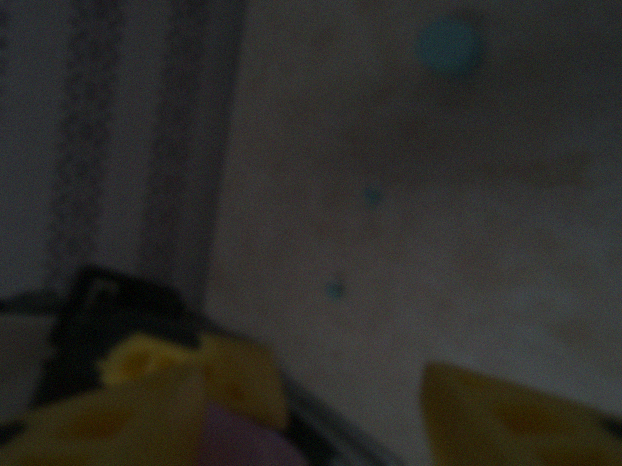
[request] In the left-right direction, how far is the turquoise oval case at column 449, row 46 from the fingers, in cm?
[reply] right: 11.8cm
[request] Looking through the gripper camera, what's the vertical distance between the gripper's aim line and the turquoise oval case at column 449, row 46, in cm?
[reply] up: 7.9cm
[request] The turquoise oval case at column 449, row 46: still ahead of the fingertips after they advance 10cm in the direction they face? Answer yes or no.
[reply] yes
